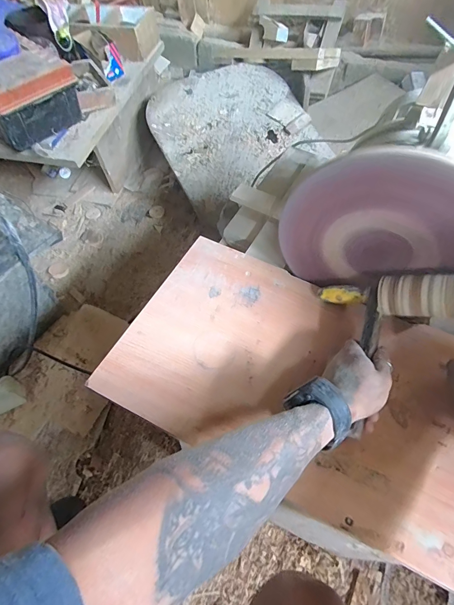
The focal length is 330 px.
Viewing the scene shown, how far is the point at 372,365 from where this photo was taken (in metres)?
0.36

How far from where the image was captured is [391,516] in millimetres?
343

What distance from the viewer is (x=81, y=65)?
113.2 cm

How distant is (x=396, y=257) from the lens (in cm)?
42.2

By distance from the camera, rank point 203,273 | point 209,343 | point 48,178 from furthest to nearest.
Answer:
point 48,178 > point 203,273 > point 209,343

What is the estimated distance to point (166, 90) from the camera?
3.864 feet

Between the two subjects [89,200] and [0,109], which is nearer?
[0,109]

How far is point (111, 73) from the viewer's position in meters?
1.10

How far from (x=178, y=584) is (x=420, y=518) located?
281mm

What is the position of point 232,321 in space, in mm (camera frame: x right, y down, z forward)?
(8, 28, 473)

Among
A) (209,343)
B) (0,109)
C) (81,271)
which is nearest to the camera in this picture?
(209,343)

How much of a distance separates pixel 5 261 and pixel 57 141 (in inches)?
22.63

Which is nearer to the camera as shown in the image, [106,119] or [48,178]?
[106,119]

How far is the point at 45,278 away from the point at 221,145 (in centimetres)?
71.2

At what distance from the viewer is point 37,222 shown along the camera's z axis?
62.1 centimetres

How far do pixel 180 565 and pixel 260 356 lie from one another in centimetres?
27.1

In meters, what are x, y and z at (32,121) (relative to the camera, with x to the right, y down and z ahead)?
(-0.509, -0.473, 0.864)

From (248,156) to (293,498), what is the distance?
1.06 metres

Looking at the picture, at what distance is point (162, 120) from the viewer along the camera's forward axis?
3.705 ft

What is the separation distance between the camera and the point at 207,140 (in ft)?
3.71

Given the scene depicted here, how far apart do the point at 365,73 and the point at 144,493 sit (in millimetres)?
1971

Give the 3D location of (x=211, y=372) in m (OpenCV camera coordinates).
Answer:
(-0.020, 0.091, 0.428)

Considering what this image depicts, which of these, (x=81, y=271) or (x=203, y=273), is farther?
(x=81, y=271)
